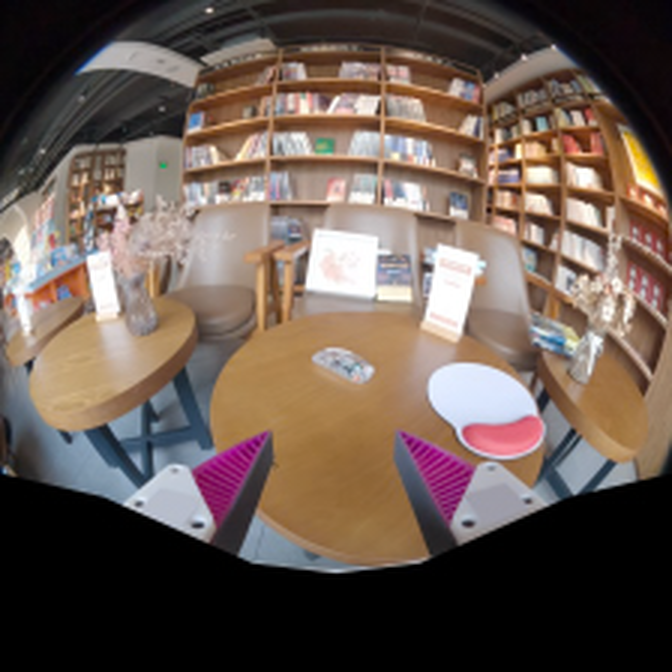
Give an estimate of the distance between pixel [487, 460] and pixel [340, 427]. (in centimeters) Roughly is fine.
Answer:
23cm
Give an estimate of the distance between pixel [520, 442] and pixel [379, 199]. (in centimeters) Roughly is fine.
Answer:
197cm
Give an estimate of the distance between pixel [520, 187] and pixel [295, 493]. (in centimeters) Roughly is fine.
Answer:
372cm
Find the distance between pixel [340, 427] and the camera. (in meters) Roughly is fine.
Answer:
0.36m
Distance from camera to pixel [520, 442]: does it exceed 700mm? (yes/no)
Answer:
No
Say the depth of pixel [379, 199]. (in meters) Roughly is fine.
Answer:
1.85m
